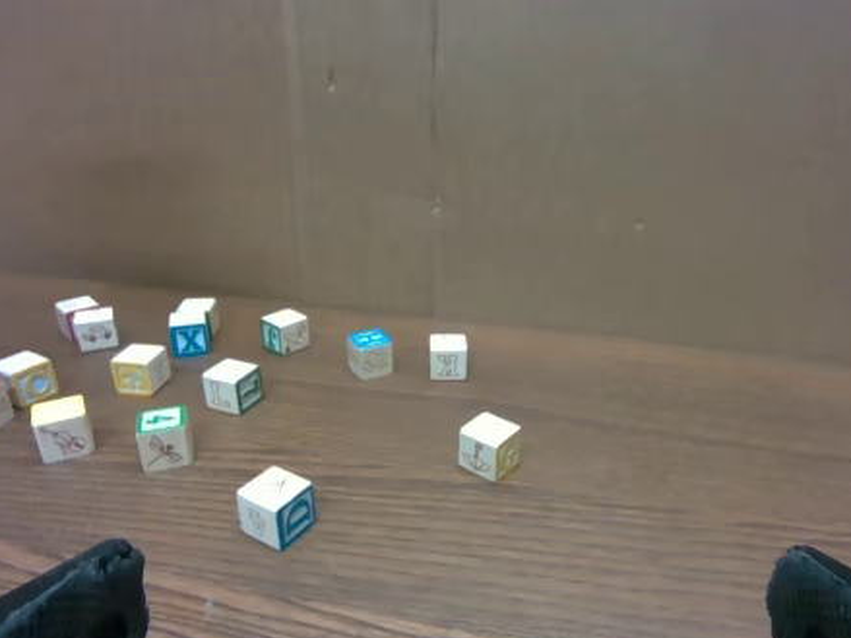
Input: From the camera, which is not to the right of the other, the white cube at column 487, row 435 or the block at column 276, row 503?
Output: the block
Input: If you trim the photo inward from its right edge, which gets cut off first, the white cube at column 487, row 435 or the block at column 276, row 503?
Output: the white cube
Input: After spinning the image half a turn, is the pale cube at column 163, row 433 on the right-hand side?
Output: yes
